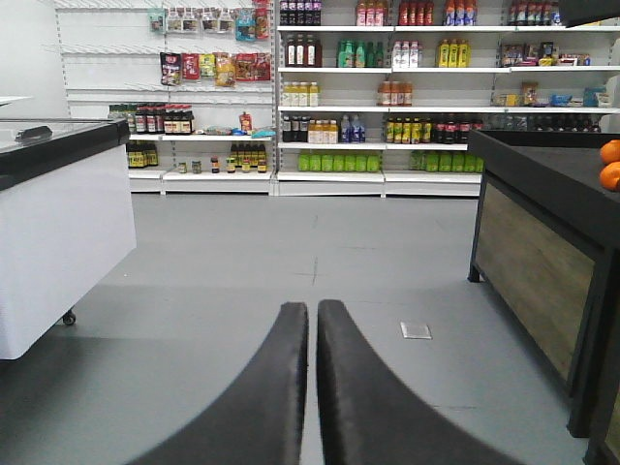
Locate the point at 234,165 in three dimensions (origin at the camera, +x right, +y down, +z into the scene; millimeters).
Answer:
(-601, -436, 4008)

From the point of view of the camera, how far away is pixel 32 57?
12.132ft

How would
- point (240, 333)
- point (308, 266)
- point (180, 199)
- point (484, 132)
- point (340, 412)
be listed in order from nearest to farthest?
point (340, 412), point (240, 333), point (484, 132), point (308, 266), point (180, 199)

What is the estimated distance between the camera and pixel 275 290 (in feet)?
7.523

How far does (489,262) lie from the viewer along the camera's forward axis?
2.134m

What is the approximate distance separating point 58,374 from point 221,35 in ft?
10.062

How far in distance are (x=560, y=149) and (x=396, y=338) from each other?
3.552 ft

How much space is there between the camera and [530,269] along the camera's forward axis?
171.2 centimetres

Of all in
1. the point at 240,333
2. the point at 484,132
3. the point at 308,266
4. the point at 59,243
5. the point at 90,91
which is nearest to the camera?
the point at 59,243

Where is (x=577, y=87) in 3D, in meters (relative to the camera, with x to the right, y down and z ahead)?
(2.229, -1.067, 3.965)

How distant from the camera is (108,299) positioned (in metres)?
2.201

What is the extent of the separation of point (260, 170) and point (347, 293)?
6.569 feet

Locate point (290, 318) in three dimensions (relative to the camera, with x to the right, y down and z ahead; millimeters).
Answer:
(-4, 23, 107)

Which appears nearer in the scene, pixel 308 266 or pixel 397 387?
pixel 397 387

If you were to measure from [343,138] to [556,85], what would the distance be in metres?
1.805

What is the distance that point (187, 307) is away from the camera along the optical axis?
6.958 ft

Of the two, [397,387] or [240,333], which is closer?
[397,387]

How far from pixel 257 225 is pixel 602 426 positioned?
7.639ft

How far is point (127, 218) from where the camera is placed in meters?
1.845

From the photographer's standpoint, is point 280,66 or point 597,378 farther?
point 280,66

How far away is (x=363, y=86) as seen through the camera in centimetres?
403.5

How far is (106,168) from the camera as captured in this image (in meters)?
1.656

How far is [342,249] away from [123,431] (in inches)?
64.71
